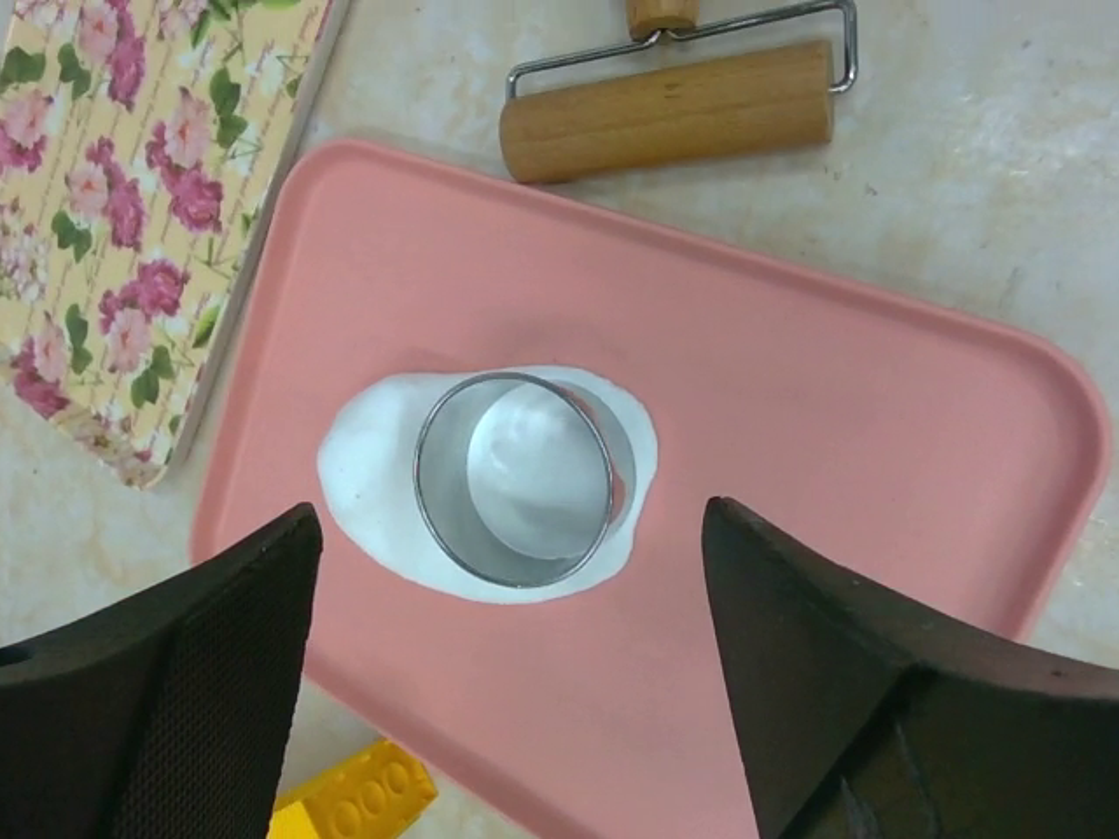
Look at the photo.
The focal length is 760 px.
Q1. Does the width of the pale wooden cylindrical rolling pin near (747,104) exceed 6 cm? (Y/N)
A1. N

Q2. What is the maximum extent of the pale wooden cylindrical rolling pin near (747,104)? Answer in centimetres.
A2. 10.3 cm

